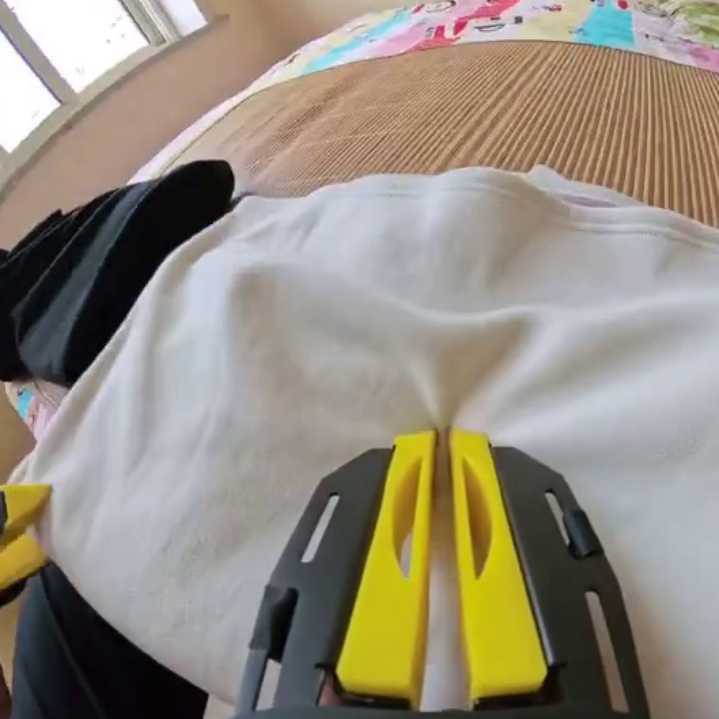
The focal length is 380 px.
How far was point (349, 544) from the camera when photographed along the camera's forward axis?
78mm

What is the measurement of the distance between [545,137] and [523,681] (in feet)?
1.231

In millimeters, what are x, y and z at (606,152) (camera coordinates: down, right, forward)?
(-184, 186, 253)

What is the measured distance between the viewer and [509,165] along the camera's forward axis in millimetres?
274

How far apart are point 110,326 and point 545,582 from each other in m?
0.405

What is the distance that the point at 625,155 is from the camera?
245mm

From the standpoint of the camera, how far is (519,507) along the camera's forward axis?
0.266 ft

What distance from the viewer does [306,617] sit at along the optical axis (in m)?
0.062

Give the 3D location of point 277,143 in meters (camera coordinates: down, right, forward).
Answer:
(-0.292, -0.117, 0.486)

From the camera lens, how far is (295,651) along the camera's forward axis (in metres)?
0.055

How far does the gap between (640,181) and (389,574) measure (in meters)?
0.305

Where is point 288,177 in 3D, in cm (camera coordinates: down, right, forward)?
(-19.5, -8.0, 39.6)

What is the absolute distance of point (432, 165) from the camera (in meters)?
0.306

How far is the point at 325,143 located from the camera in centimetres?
42.0

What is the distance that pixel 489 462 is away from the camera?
0.099 m

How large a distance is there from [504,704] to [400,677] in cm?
1.9

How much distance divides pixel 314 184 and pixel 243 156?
8.75 inches
